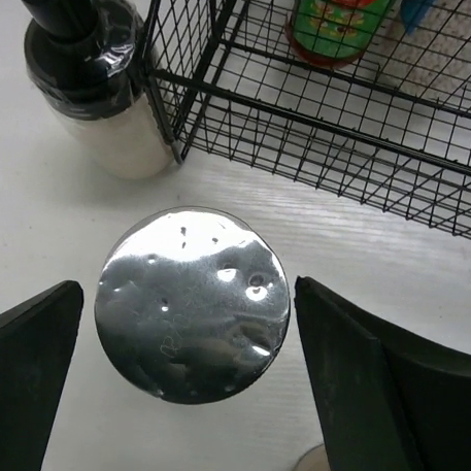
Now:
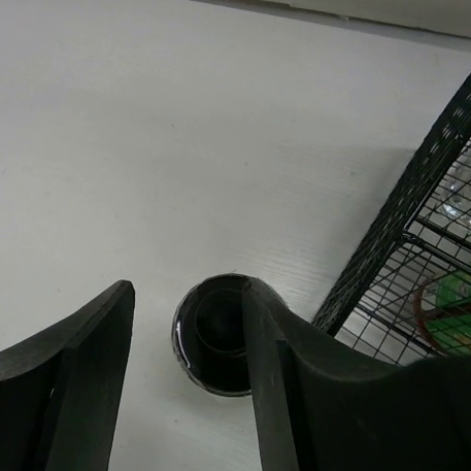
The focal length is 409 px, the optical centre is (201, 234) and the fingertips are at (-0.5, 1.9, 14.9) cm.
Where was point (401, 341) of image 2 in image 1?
[282, 70]
